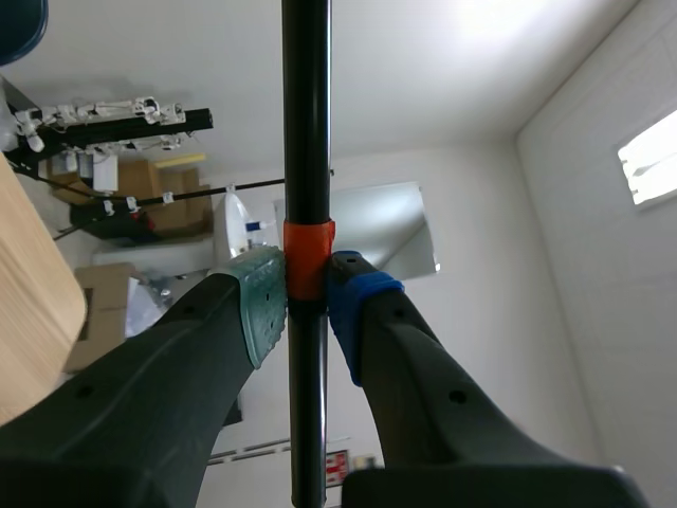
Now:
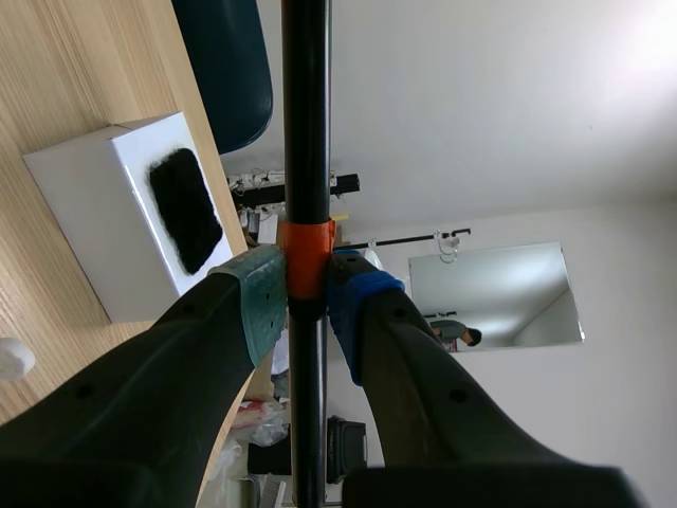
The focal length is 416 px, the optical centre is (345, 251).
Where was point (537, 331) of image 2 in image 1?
[399, 264]
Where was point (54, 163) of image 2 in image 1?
out of view
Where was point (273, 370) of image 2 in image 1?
[128, 333]
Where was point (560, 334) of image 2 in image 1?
[419, 267]
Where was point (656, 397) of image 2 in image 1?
[493, 314]
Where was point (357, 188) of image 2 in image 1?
[209, 125]
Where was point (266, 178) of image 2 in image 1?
[93, 111]
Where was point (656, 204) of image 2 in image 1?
[497, 144]
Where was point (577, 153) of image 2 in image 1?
[433, 93]
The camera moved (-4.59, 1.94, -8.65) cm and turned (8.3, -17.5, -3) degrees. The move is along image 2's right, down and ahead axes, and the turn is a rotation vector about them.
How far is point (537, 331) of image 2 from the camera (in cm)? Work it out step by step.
Same point in image 1: (399, 264)
Lens distortion: small
With the camera's turn undone = (399, 264) rotated by (-8.3, 17.5, 3) degrees = (538, 336)
Disparity in y = 336 - 331 = 5 px, too small to triangulate
Estimated depth ~ 245.3 cm
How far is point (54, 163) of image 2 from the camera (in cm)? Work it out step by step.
Same point in image 1: out of view, so can't triangulate
Estimated depth ~ 29.2 cm
